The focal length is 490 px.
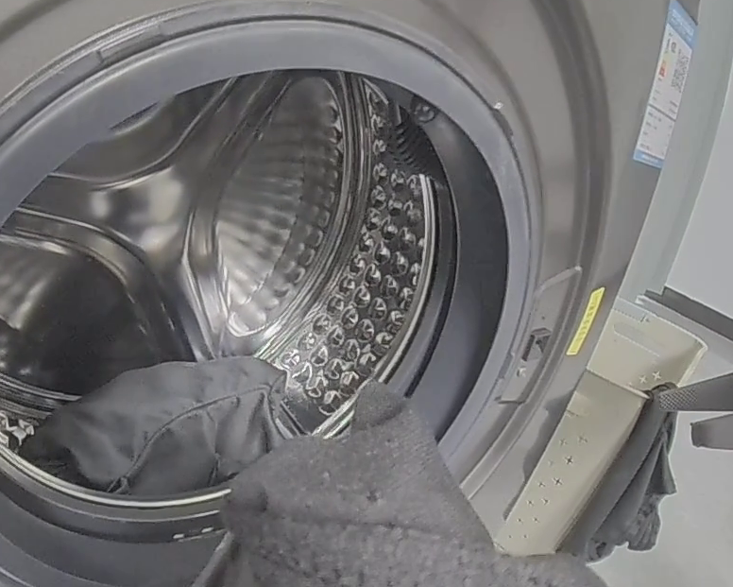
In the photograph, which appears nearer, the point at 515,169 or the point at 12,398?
the point at 515,169

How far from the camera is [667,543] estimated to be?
79.9 centimetres

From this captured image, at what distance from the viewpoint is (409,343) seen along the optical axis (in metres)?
0.366

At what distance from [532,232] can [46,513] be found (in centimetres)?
31.3

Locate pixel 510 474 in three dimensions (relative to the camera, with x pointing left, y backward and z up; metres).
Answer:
(-0.126, -0.412, -0.155)

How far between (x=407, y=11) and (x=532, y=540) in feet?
2.345

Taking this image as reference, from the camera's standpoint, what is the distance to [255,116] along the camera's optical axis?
44.2 cm

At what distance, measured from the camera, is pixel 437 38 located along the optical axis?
184mm

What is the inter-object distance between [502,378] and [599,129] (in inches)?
6.44

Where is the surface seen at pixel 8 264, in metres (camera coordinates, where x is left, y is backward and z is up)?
(0.321, -0.370, 0.023)

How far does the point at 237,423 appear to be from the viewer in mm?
406

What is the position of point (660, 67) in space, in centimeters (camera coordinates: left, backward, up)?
(-19.5, -27.9, 14.0)

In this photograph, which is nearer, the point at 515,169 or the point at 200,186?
the point at 515,169

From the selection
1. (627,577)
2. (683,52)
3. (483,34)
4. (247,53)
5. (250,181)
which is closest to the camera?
(247,53)

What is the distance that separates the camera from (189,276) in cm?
46.3

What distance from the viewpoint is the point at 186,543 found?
0.955ft

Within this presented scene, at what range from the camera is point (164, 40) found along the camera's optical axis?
0.119m

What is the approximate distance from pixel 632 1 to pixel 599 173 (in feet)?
0.334

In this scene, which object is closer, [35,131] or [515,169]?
[35,131]

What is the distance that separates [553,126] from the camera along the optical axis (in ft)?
0.824

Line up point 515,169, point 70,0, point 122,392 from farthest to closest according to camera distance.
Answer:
1. point 122,392
2. point 515,169
3. point 70,0

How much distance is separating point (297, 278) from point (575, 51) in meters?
0.394

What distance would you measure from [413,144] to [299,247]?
1.000 feet
